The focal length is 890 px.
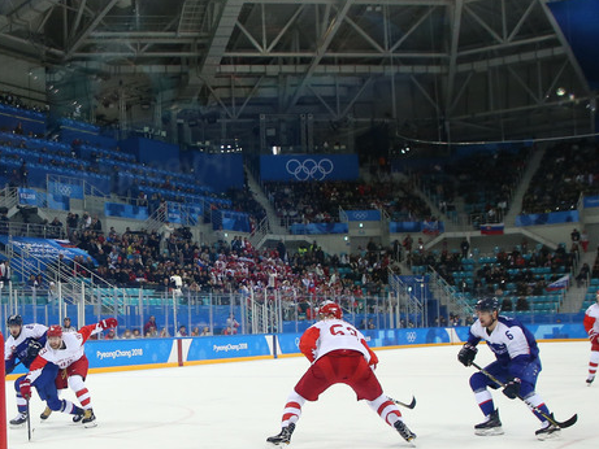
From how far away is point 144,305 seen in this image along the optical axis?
21699mm

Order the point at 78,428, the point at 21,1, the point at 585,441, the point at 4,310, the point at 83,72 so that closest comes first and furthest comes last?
the point at 585,441 → the point at 78,428 → the point at 4,310 → the point at 21,1 → the point at 83,72

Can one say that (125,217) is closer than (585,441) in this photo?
No

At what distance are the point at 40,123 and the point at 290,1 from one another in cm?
1152

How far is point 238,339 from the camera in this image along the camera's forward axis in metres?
24.2

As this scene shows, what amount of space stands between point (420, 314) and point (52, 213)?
1424 cm

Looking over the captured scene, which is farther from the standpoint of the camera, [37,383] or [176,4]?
[176,4]

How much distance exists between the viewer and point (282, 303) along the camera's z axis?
2646 centimetres

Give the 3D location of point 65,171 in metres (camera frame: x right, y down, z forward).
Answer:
(-8.83, -1.99, 33.17)

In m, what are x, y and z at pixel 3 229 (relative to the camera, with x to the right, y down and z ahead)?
(-9.49, 0.14, 27.94)

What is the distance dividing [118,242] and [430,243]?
60.3 ft

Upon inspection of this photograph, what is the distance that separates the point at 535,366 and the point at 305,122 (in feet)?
129

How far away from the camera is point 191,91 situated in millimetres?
42869

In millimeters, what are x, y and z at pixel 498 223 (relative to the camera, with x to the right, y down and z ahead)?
(9255, -8, 42460)

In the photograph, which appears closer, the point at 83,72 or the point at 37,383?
the point at 37,383

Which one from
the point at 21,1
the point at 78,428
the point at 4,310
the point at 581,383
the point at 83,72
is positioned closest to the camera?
the point at 78,428

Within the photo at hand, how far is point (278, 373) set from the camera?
18.8 metres

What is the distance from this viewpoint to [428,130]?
4707cm

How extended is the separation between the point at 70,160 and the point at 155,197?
12.8 feet

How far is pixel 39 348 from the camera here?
969 centimetres

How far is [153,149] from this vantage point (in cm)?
4166

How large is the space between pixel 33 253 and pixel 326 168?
2195 centimetres

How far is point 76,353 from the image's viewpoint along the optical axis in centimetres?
1033
